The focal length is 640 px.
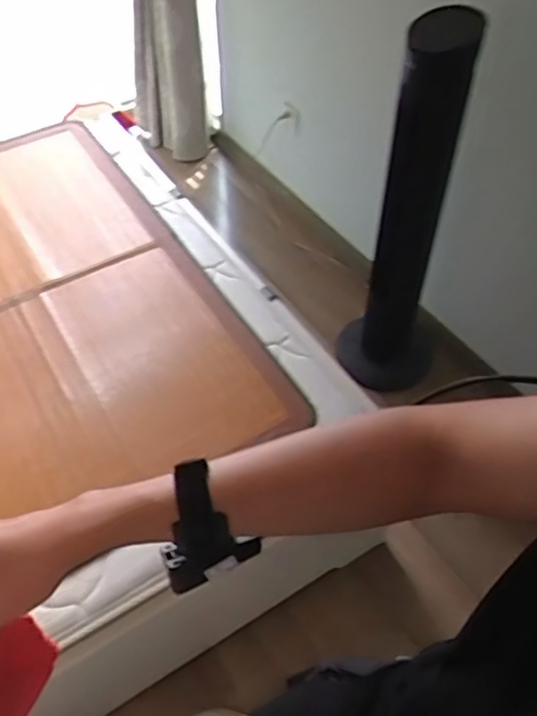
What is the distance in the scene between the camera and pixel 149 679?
136.2 cm

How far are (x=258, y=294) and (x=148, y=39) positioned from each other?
1.53 meters

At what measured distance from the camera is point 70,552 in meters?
0.40

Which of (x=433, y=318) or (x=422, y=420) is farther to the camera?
(x=433, y=318)

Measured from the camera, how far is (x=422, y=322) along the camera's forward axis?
1.83 m

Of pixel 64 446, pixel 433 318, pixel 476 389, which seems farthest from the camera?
pixel 433 318

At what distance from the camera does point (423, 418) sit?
41.7 cm

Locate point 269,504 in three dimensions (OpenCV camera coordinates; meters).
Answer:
(0.001, 0.096, 0.423)

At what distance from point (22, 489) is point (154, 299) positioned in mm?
534

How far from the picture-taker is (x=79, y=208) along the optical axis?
1.74 m

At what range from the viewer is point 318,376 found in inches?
53.09

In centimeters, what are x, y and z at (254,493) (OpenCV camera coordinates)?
(-0.9, 8.9, 42.1)

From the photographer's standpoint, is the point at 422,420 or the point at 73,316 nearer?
the point at 422,420

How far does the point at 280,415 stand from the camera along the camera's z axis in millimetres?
1282

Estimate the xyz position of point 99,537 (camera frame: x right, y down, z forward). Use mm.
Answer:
(-107, 114, 405)

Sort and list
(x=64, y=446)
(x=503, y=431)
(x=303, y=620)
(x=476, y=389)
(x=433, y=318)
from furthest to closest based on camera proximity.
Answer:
(x=433, y=318) > (x=303, y=620) > (x=64, y=446) > (x=476, y=389) > (x=503, y=431)

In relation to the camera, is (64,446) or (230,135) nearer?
(64,446)

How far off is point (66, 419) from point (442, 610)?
37.29 inches

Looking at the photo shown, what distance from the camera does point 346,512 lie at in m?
0.42

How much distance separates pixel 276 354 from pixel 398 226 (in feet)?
1.68

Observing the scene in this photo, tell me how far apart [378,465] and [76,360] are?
1.11 metres

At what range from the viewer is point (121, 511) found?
1.328 feet

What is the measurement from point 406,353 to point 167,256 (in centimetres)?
75.0
